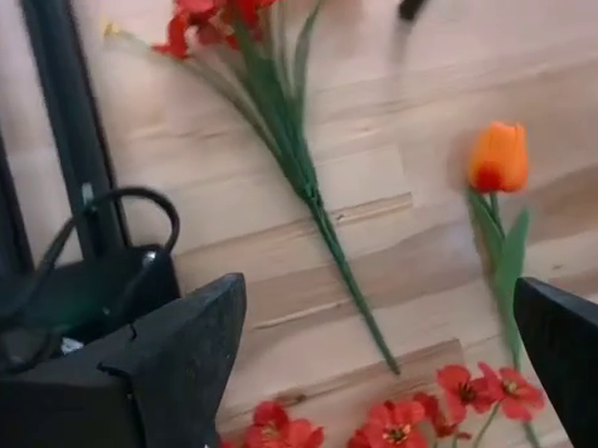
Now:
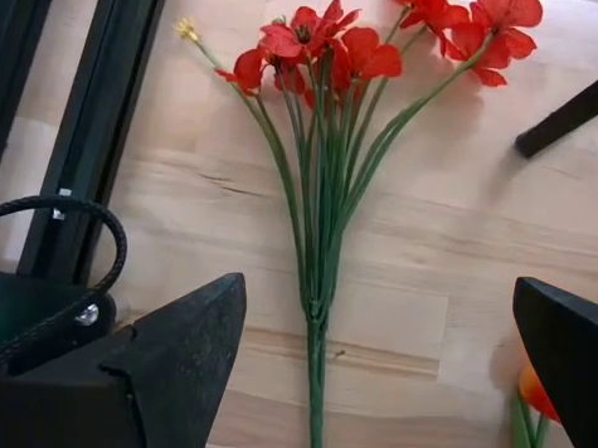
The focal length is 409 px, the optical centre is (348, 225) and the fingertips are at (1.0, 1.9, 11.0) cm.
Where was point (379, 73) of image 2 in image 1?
out of view
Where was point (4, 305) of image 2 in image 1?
[87, 284]
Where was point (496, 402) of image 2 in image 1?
[459, 202]
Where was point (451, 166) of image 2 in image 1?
[358, 50]
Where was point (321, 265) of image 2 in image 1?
[299, 161]
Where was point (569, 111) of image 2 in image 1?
out of view
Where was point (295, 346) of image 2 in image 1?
[306, 226]
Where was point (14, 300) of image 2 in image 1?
[94, 278]
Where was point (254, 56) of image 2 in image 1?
[176, 23]
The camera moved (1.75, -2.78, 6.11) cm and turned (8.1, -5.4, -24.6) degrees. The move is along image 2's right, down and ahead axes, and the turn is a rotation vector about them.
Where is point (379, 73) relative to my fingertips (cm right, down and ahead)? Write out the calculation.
In image 1: out of view, so can't triangulate
Depth by eye ≈ 18.2 cm
Right of the camera = (x − centre x) × depth ÷ focal length = (379 − 348) × 18.2 ÷ 409 = 1.4 cm
Down from the camera = (y − centre y) × depth ÷ focal length = (73 − 225) × 18.2 ÷ 409 = -6.8 cm
From the fingertips = (right, down, depth) − fingertips = (1.4, -6.8, 18.2) − (1.0, 1.9, 11.0) = (0.4, -8.7, 7.2) cm
Would the fingertips close on that exact spot? no
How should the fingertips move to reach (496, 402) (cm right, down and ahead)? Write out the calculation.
In image 1: (459, 202)
Lens distortion: small
With the camera's turn undone = (459, 202) rotated by (-8.1, 5.4, 24.6) degrees = (489, 317)
Parallax in y = 317 − 402 = -85 px
Pixels from centre = 317 − 225 = 92 px
Depth = (focal length × move down − pixels from centre × move ahead) ÷ parallax = (409 × (-2.78) − 92 × 6.11) ÷ (-85) = (-1137.02 − 562.12) ÷ (-85) = -1699.14 ÷ (-85) = 20.0 cm
Right of the camera = (x − centre x) × depth ÷ focal length = (496 − 348) × 20.0 ÷ 409 = 7.2 cm
Down from the camera = (y − centre y) × depth ÷ focal length = (402 − 225) × 20.0 ÷ 409 = 8.7 cm
From the fingertips = (right, down, depth) − fingertips = (7.2, 8.7, 20.0) − (1.0, 1.9, 11.0) = (6.2, 6.8, 9.0) cm
Would the fingertips close on that exact spot? no
